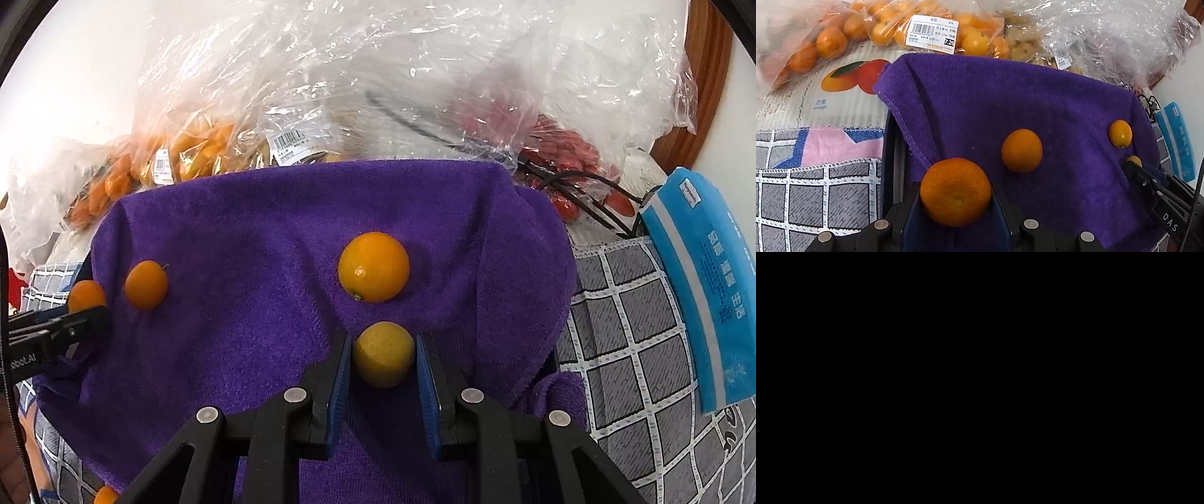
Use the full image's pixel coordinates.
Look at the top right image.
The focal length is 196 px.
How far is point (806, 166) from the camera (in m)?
0.127
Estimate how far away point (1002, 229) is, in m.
0.078
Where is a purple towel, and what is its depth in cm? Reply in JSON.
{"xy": [1022, 95], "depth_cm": 17.9}
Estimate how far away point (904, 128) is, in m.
0.123
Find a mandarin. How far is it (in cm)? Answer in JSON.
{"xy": [956, 192], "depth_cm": 9.4}
